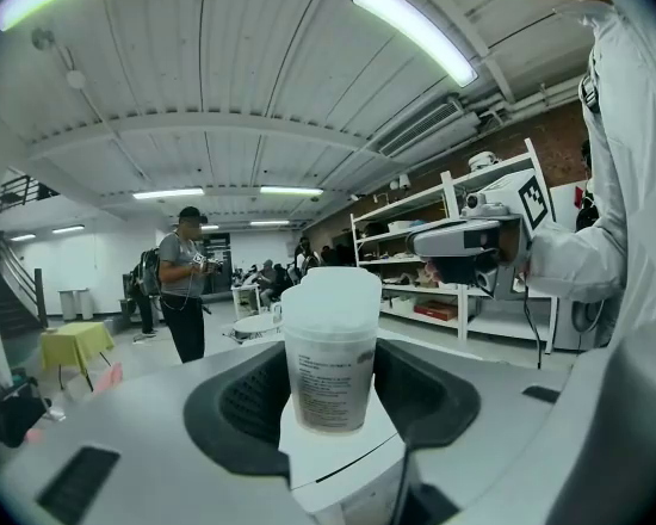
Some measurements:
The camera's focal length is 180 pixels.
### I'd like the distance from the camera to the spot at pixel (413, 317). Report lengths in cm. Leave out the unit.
263.5

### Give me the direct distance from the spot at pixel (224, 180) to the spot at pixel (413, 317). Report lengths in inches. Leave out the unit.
172.6

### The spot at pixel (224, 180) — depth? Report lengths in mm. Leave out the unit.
3283

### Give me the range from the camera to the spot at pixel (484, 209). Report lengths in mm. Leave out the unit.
186

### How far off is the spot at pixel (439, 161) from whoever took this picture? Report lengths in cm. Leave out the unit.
253.4

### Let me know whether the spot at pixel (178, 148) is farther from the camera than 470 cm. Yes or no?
No

